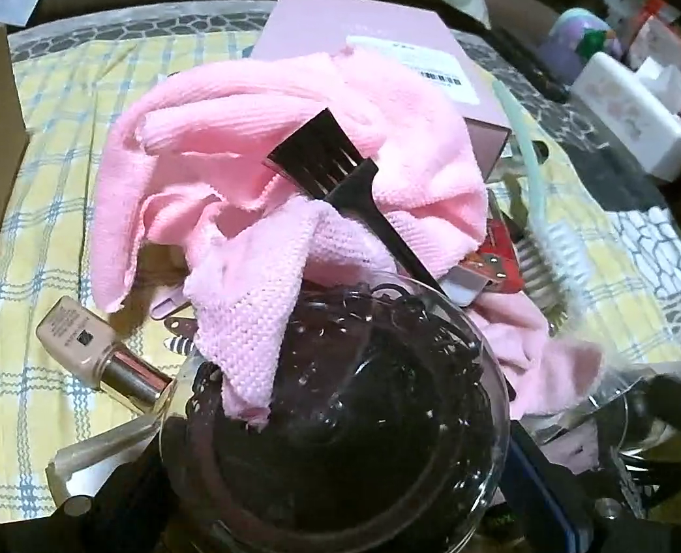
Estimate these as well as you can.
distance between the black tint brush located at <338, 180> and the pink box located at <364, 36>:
12 centimetres
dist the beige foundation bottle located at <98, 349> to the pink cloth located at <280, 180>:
9 centimetres
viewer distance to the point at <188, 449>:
8 centimetres
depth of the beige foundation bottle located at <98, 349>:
13 centimetres
